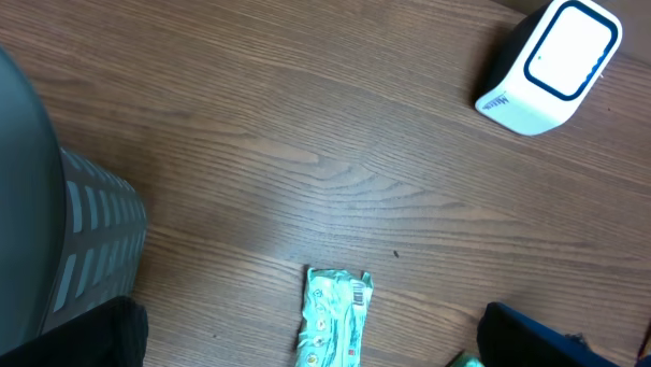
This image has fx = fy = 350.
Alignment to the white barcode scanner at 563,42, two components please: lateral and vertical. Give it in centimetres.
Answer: 26.3 right, 5.6 up
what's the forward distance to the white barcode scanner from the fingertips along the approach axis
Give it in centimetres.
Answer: 31.9
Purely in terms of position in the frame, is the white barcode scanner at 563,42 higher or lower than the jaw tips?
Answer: higher
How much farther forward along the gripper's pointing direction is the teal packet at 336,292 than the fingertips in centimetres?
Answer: 21.7
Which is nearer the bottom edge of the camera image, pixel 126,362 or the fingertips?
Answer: pixel 126,362
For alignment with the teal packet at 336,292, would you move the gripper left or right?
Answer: right
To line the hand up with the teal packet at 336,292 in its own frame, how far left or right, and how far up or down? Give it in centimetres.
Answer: 3.0 right, 18.4 down
